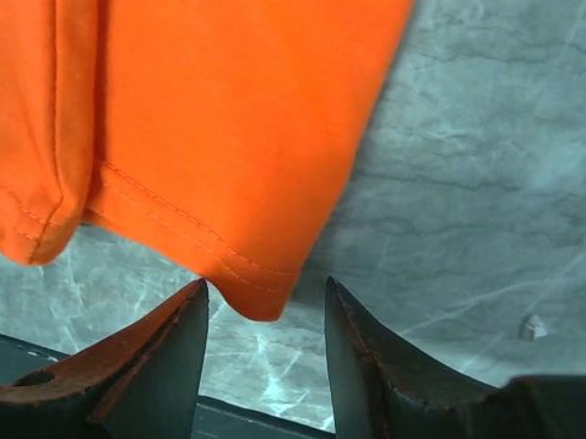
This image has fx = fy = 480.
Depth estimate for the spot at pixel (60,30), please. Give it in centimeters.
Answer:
11.4 centimeters
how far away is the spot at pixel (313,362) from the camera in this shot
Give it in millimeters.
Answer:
168 millimeters
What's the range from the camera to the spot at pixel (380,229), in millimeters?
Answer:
134 millimeters
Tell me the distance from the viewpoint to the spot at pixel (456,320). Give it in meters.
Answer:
0.142 meters
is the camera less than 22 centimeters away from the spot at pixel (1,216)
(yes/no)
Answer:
Yes
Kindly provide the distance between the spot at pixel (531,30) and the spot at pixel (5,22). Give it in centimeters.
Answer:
12.3 centimeters
